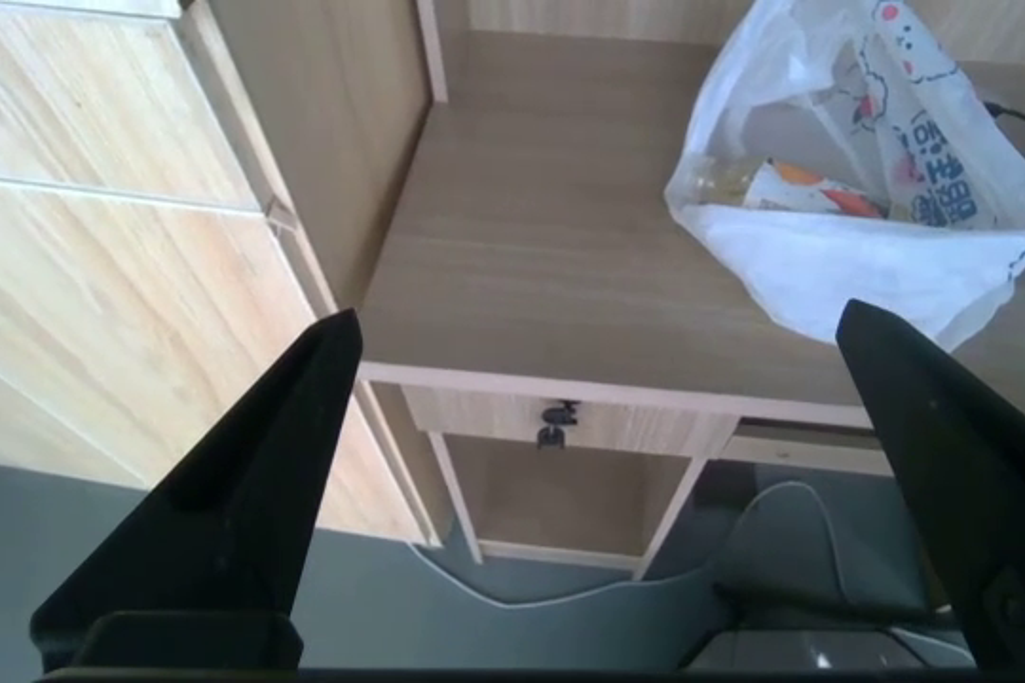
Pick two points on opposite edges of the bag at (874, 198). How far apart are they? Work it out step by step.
Actual span ≈ 29.0 cm
Opposite edges: (725, 46), (992, 318)
Span in the image = √((992 − 725)² + (318 − 46)²) = 381 px
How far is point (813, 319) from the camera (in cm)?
45.3
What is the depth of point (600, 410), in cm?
52.3
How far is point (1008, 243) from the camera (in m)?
0.39
